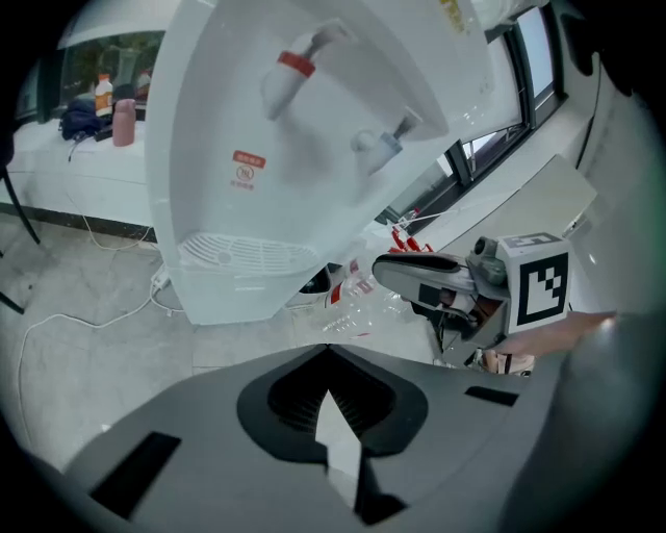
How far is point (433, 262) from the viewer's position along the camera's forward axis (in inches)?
6.11

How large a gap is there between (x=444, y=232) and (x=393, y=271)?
131.3 centimetres

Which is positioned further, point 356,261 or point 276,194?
point 356,261

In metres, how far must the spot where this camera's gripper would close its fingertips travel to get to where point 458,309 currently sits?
0.11

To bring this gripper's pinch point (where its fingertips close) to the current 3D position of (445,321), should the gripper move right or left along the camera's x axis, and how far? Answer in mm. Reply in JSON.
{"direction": "right", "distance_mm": 117}

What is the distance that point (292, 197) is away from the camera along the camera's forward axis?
200 millimetres

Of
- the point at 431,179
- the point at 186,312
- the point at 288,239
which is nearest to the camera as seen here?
the point at 288,239

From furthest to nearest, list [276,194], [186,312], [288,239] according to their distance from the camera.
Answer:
[186,312], [288,239], [276,194]

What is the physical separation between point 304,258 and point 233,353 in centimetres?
47.9

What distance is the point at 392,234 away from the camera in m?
0.66

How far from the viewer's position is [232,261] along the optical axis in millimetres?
202

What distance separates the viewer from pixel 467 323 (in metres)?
0.12

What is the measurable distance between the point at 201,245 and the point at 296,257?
0.500ft

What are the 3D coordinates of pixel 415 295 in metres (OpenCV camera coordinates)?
(0.080, 0.027, 0.137)

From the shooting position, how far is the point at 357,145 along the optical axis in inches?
6.28

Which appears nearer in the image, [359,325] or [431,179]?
[359,325]

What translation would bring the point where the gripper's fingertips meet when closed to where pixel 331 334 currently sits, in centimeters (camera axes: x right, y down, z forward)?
(-0.5, 27.3, 61.1)

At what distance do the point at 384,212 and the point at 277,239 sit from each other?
39.16 inches

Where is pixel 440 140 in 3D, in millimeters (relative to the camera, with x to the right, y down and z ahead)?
(140, -162, 143)

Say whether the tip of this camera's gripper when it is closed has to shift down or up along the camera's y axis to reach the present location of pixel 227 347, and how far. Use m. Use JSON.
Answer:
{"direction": "down", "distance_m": 0.235}

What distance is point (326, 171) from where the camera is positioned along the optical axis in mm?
181

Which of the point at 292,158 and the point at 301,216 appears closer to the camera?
the point at 292,158

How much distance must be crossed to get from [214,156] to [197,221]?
3.64 inches

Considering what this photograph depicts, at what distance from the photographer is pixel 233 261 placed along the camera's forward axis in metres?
0.20

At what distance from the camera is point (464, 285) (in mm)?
110

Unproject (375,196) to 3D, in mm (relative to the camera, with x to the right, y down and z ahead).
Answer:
(67, -108, 222)

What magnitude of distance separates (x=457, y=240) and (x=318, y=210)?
129.5cm
